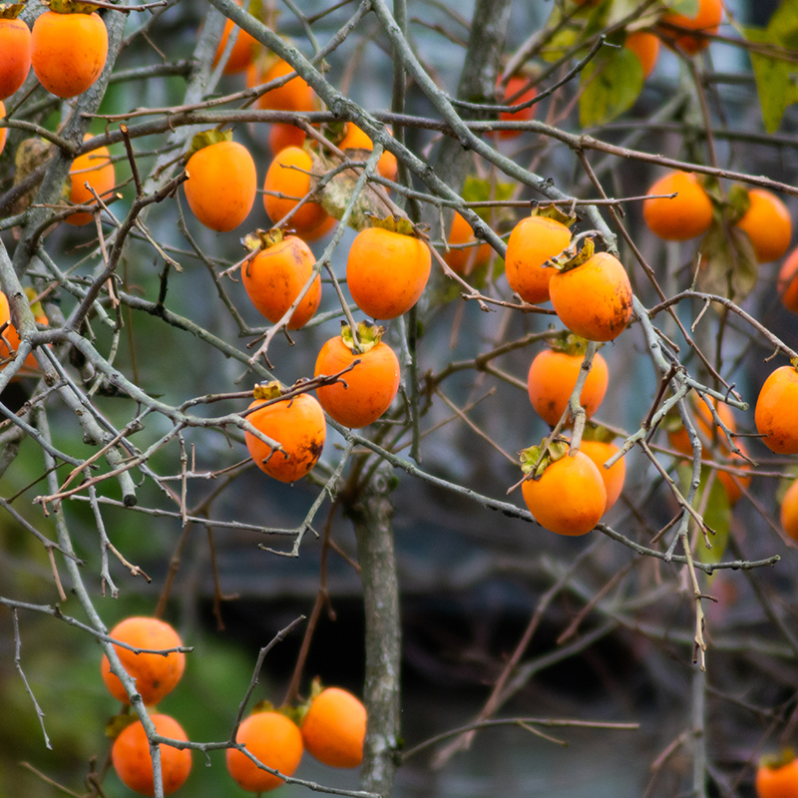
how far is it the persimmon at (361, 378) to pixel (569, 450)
Around 14.4 centimeters, point to point.

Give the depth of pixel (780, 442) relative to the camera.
It's roughly 90.6 centimeters from the lens.

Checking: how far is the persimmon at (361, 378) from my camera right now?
About 87.2 centimeters.

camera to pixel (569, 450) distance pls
Close to 89.4 centimeters.

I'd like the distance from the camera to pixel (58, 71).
It's 92.3 centimeters away.

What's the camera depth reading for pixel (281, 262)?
Roughly 90.0 centimeters from the viewpoint.

